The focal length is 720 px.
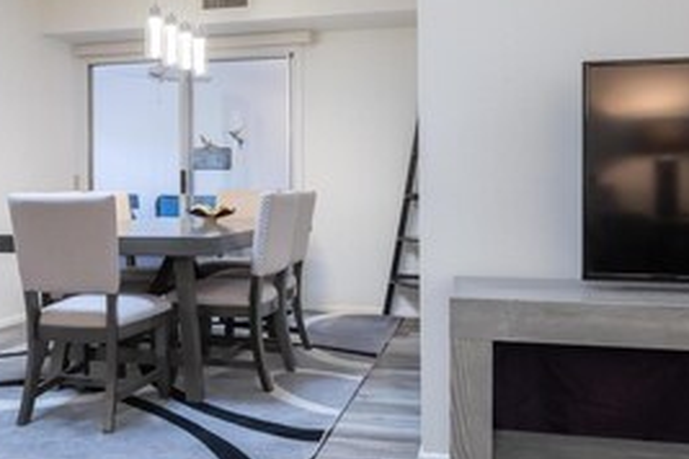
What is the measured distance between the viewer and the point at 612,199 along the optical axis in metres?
2.14

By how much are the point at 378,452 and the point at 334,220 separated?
2.97 meters

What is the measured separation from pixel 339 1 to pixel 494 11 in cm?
262

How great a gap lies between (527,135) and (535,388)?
2.72 feet

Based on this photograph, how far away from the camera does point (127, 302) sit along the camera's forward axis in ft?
9.78

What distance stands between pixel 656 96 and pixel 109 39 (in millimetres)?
4469

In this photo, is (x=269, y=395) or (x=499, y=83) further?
(x=269, y=395)

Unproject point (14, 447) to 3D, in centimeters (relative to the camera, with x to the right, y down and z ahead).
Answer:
(-123, 80, 261)

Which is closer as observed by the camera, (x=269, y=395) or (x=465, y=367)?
(x=465, y=367)

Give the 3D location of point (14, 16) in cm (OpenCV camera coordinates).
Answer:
(-238, -153, 489)

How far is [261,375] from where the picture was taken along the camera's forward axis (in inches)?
132

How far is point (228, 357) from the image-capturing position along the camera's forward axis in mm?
4051

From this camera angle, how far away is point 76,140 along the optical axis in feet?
18.6

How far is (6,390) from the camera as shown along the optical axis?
3294mm

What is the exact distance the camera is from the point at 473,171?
95.2 inches

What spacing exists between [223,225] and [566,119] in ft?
6.82

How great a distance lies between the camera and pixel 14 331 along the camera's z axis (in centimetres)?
469

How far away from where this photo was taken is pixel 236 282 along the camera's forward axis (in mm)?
3695

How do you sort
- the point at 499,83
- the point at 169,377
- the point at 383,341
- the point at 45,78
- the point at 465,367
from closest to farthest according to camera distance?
the point at 465,367
the point at 499,83
the point at 169,377
the point at 383,341
the point at 45,78

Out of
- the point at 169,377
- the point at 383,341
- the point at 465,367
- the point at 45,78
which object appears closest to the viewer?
the point at 465,367

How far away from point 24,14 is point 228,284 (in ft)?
9.51

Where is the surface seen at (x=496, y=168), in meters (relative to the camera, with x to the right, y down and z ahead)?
(0.49, -0.21, 2.40)

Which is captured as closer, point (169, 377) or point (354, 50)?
point (169, 377)
